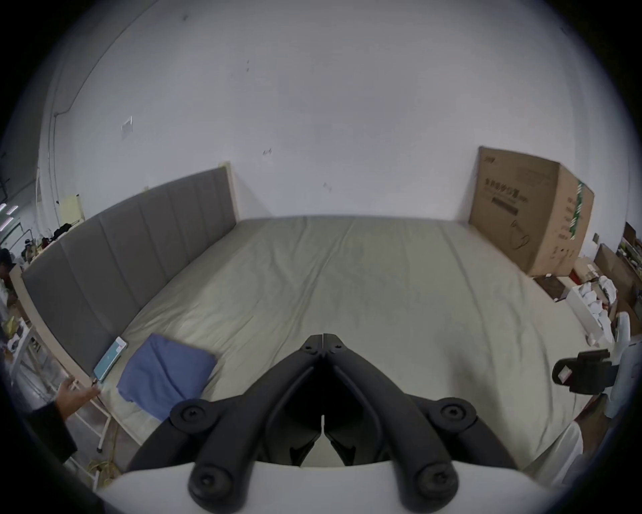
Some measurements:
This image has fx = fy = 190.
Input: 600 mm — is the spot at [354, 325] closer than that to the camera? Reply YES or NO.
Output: YES
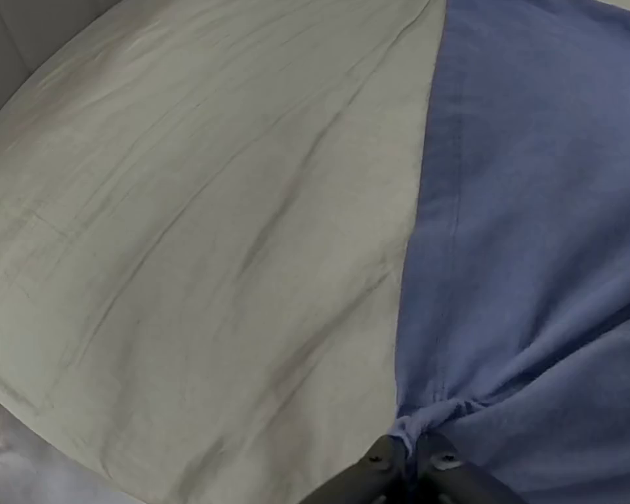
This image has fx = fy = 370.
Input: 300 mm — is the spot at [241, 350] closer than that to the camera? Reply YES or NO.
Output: YES
